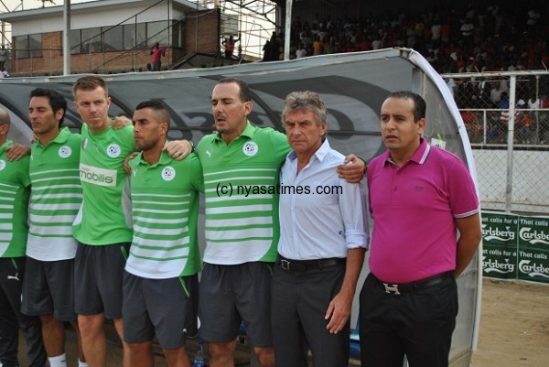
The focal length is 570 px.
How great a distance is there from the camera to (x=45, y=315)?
14.0 feet

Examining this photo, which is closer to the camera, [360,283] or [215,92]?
[215,92]

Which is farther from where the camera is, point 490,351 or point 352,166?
point 490,351

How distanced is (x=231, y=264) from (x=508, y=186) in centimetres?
568

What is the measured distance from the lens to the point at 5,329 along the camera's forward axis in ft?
14.8

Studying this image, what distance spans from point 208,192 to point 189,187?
0.57 feet

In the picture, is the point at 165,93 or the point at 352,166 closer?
the point at 352,166

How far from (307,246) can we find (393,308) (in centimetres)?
55

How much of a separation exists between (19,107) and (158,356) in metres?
2.78

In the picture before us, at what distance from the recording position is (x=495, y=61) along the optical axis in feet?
52.5

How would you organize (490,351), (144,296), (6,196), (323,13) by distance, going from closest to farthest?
1. (144,296)
2. (6,196)
3. (490,351)
4. (323,13)

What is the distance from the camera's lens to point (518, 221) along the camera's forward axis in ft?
26.5

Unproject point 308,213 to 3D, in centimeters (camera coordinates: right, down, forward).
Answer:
(18, 16, 305)

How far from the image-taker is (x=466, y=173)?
2758 millimetres

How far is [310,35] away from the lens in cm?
2283

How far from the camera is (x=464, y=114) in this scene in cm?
1100

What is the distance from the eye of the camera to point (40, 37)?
29406 millimetres

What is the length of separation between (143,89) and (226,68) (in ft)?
4.18

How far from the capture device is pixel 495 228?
8266 millimetres

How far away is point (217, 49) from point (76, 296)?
2069 cm

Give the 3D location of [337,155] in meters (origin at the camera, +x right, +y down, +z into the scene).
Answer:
(0.34, -0.16, 3.12)

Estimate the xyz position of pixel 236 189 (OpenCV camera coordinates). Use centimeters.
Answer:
(-22, 4, 328)

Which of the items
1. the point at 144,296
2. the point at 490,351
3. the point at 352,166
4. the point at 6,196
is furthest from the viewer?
the point at 490,351
